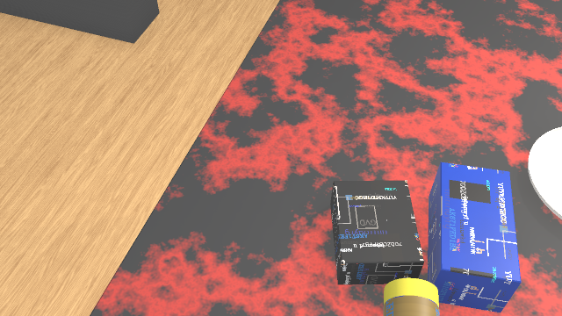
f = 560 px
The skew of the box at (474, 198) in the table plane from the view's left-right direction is 80 deg.
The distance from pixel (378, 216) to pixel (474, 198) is 8.3cm.
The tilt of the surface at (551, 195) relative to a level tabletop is 1 deg.
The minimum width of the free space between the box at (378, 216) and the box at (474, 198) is 1.0cm.
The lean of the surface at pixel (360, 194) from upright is 90 deg.
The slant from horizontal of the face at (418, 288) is 5 deg.
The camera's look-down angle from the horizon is 49 deg.
